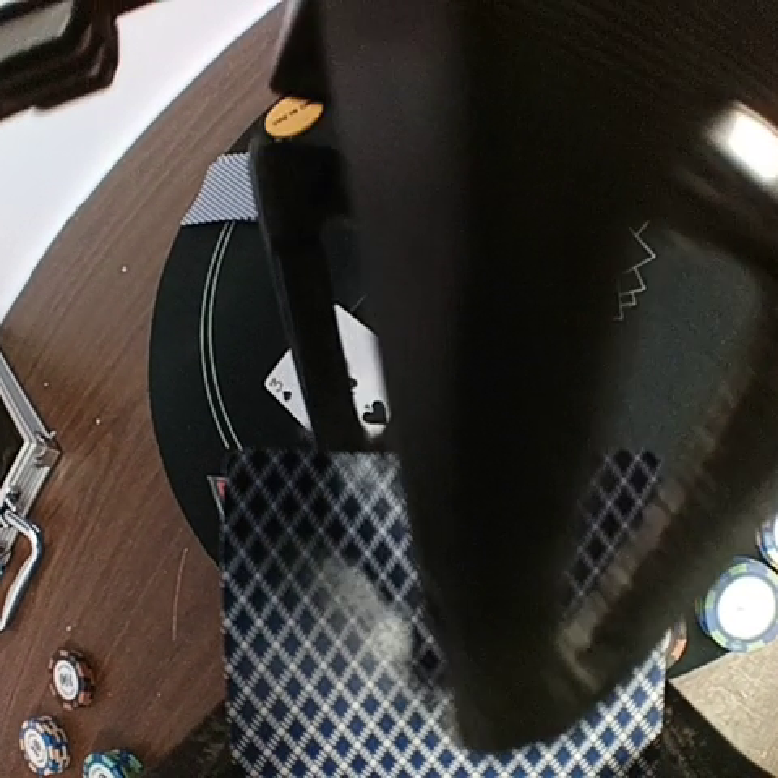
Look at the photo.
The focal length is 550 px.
From the end effector fingertips to the orange disc @ [292, 117] it is 15.7in.
